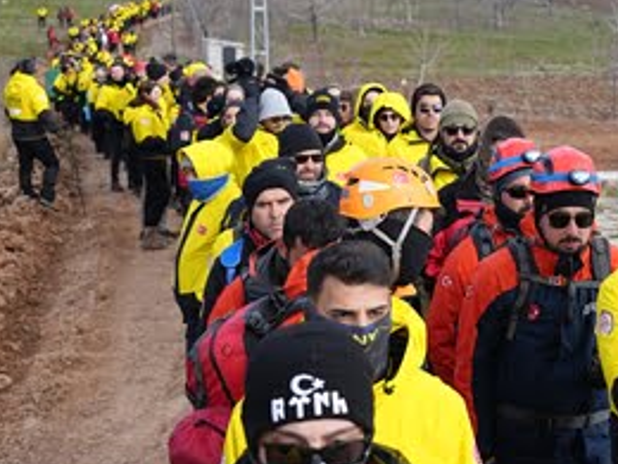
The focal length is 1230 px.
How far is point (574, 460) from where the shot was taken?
15.3ft

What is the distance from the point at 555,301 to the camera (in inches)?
182

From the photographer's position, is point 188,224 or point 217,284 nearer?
point 217,284

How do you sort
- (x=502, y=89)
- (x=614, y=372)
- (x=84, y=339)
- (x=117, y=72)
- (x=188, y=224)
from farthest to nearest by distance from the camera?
(x=502, y=89), (x=117, y=72), (x=84, y=339), (x=188, y=224), (x=614, y=372)

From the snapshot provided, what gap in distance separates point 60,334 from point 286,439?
897cm

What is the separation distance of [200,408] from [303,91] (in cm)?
866

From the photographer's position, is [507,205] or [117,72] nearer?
[507,205]

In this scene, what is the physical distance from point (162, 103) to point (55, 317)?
3490 millimetres

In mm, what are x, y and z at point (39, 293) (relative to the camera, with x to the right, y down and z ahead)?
(-2657, 608, 12726)

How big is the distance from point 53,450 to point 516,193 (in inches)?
172

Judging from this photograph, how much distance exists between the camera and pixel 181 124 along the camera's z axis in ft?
40.1

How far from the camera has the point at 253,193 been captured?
573 centimetres

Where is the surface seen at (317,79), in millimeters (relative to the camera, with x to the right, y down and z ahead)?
(258, -4608, 37395)

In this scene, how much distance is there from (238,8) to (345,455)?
118ft

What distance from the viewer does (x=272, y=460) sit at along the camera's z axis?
244cm

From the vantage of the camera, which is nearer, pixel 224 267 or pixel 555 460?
pixel 555 460

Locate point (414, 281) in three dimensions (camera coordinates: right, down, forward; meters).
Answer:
(0.46, 0.22, 5.38)

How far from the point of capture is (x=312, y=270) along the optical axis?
12.0 feet

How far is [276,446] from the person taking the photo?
95.8 inches

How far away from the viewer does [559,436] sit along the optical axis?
466 cm

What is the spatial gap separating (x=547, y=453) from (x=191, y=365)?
4.83 feet

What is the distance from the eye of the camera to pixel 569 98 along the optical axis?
35.8 m

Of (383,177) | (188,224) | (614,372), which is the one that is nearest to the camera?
(614,372)
